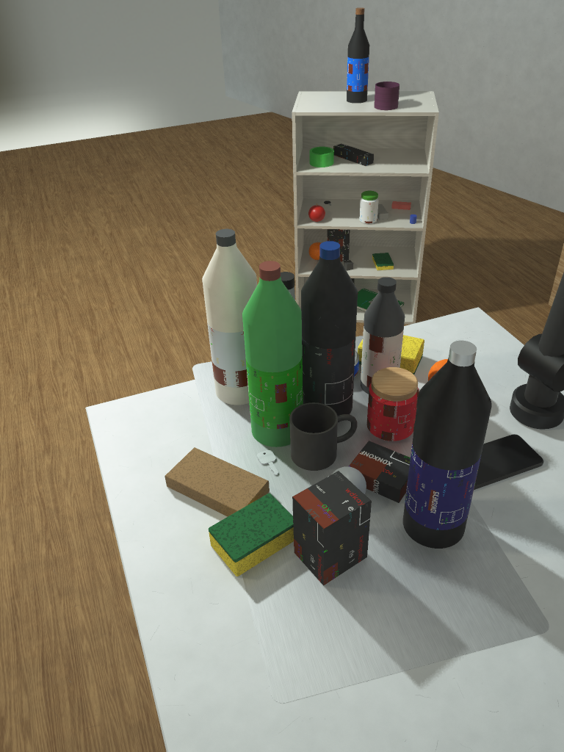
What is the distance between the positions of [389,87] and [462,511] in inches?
75.48

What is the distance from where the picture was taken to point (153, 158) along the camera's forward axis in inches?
179.69

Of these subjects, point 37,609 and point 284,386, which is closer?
point 284,386

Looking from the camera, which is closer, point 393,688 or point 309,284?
point 393,688

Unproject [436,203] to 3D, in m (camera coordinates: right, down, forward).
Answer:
(0.896, -0.998, 3.814)

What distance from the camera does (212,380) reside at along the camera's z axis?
1230 mm

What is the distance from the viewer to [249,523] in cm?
91.2

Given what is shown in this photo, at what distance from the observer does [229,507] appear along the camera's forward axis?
3.129 feet

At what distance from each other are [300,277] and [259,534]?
2086 mm

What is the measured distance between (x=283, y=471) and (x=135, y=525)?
0.240 m

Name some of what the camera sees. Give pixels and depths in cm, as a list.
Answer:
- mug (319, 444): 100.6 cm
- jar (392, 404): 103.4 cm

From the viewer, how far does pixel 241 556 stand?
870mm

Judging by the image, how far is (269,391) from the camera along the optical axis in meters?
1.012

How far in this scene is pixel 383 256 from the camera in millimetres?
2789

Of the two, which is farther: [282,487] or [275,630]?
[282,487]

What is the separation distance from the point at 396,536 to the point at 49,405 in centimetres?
185.8

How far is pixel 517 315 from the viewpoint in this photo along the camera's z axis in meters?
2.860

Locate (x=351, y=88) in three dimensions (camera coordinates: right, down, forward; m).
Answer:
(0.251, -1.041, 2.382)
